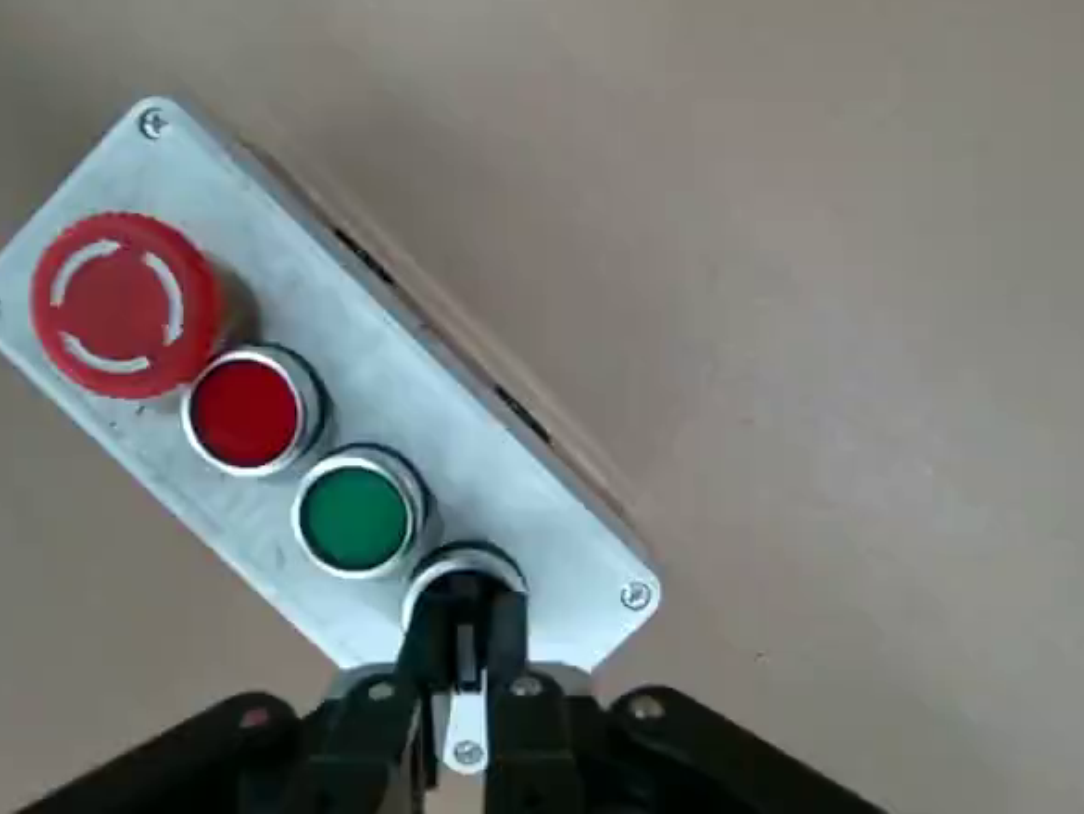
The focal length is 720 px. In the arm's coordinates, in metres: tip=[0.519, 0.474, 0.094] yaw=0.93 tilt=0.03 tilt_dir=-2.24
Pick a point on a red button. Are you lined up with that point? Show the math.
Red button: at (123, 293)
Where the gripper would land: (503, 509)
Error right in the image ≈ -0.071 m
Error up in the image ≈ 0.072 m
Image right, in the arm's axes = (cos(yaw), sin(yaw)) = (cos(0.93), sin(0.93)) = (0.598, 0.802)
Image up, in the arm's axes = (-sin(yaw), cos(yaw)) = (-0.802, 0.598)
Move = error right · image right + error up · image up = -0.071 · (0.598, 0.802) + 0.072 · (-0.802, 0.598) = (-0.100, -0.014) m
New position = tip + move = (0.519, 0.474) + (-0.100, -0.014) = (0.419, 0.460) m
Distance to move = √((-0.100)² + (-0.014)²) = 0.101 m
Lined up (within 0.02 m)? 0.101 ≥ 0.02, so no
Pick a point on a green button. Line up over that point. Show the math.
Green button: at (354, 518)
Where the gripper would land: (503, 509)
Error right in the image ≈ -0.028 m
Error up in the image ≈ 0.022 m
Image right, in the arm's axes = (cos(yaw), sin(yaw)) = (cos(0.93), sin(0.93)) = (0.598, 0.802)
Image up, in the arm's axes = (-sin(yaw), cos(yaw)) = (-0.802, 0.598)
Move = error right · image right + error up · image up = -0.028 · (0.598, 0.802) + 0.022 · (-0.802, 0.598) = (-0.034, -0.009) m
New position = tip + move = (0.519, 0.474) + (-0.034, -0.009) = (0.485, 0.465) m
Distance to move = √((-0.034)² + (-0.009)²) = 0.035 m
Already lined up (within 0.02 m)? 0.035 ≥ 0.02, so no
